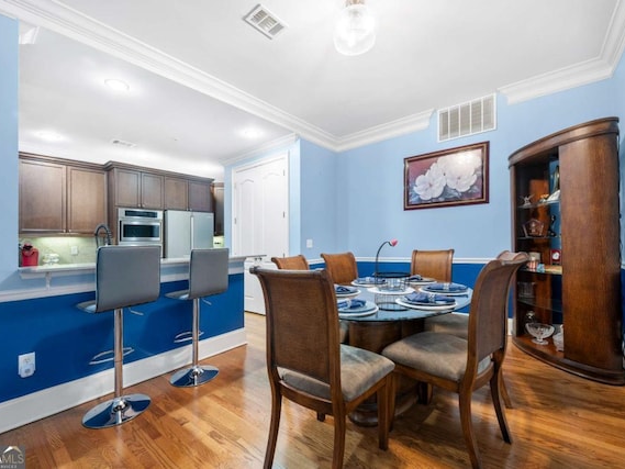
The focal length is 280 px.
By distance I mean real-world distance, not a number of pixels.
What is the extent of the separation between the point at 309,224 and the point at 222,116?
5.68 ft

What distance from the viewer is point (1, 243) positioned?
1628 mm

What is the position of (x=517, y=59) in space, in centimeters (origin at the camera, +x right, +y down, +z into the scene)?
(184, -157, 259)

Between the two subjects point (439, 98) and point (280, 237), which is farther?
point (280, 237)

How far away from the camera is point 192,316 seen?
2.53 m

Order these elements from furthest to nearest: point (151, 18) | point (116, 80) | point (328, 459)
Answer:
point (116, 80)
point (151, 18)
point (328, 459)

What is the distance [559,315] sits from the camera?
2849 millimetres

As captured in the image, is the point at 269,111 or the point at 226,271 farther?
the point at 269,111

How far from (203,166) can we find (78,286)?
3.86m

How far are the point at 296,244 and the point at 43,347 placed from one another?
8.67 feet

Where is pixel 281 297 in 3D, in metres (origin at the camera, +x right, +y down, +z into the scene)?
(-0.14, 0.28, 1.27)

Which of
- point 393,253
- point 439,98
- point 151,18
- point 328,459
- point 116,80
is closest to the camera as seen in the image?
point 328,459

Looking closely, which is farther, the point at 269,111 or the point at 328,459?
the point at 269,111

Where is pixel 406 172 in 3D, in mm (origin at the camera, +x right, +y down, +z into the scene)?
(1264, -828, 3836)

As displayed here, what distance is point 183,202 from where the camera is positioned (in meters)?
5.10

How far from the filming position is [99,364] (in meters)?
2.02

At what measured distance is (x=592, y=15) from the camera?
6.83 feet

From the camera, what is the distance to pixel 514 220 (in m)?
2.85

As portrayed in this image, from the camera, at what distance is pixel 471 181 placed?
3.35 meters

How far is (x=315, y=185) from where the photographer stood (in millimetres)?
4103

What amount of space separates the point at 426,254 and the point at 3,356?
328 cm

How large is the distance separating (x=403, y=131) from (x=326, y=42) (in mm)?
1946

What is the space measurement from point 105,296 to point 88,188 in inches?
140
